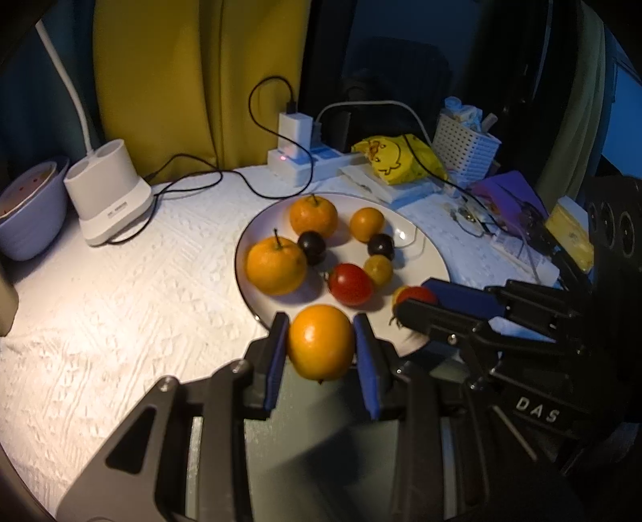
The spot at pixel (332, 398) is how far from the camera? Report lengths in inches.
5.5 in
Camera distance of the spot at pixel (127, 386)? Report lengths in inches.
4.4 in
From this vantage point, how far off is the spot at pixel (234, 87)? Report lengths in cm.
23.4 cm
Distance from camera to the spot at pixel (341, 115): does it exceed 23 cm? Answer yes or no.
yes
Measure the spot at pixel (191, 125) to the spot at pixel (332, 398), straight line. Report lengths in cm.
32.7 cm
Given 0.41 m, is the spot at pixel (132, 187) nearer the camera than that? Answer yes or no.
yes
